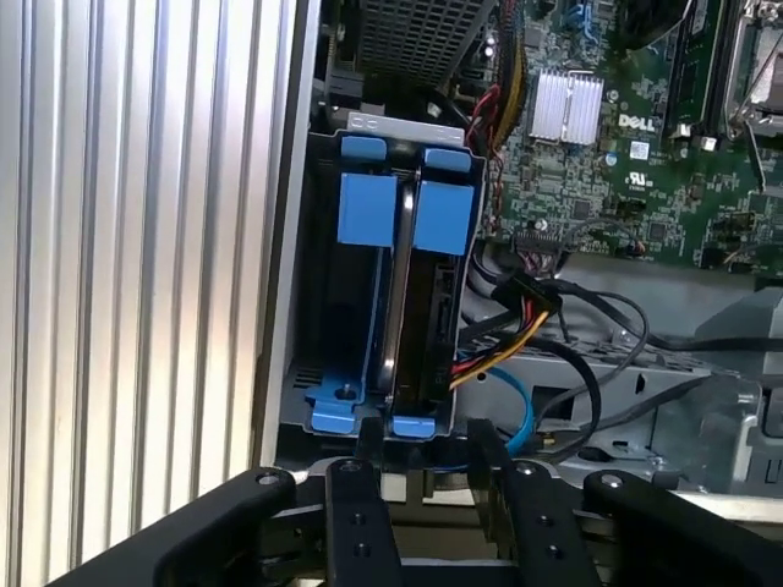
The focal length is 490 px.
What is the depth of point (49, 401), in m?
0.334
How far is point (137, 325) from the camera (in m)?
0.335
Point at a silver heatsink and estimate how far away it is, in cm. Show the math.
Pixel: (567, 113)
Opposite edges: (534, 102), (599, 112)
Span in pixels = sqrt((599 - 534)^2 + (112 - 102)^2) = 66 px
Actual span: about 4.4 cm
Distance = focal length * actual span / span in pixels = 490 * 4.4 / 66 = 32.7 cm
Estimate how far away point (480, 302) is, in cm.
34.3
